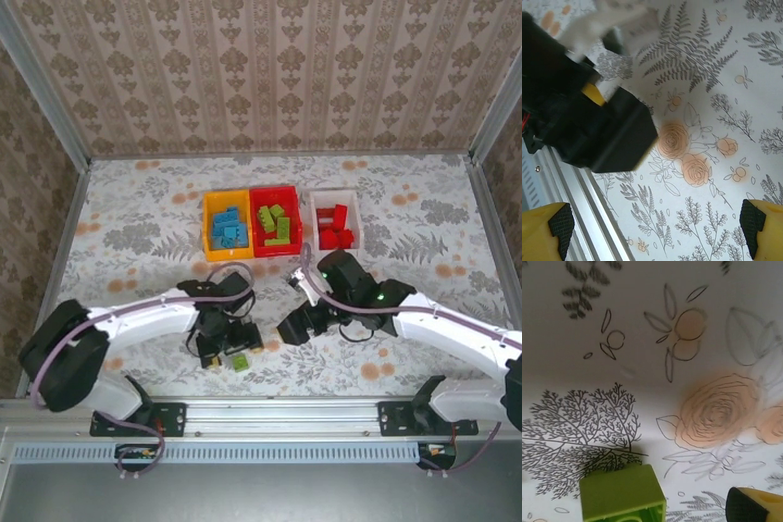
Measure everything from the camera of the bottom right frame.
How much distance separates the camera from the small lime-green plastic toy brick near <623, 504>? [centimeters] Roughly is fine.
9cm

